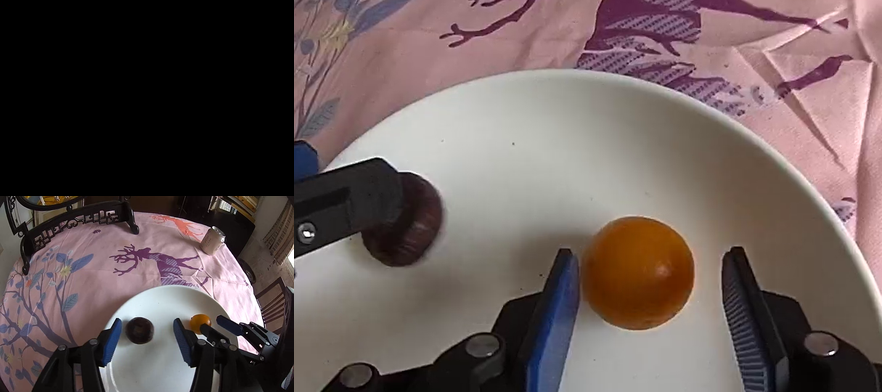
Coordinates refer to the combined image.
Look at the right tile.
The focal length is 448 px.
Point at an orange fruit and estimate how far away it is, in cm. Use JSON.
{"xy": [639, 271], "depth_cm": 12.1}
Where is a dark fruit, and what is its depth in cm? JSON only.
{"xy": [410, 230], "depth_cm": 15.0}
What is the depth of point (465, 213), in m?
0.174
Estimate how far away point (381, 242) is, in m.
0.150
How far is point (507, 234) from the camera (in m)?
0.169
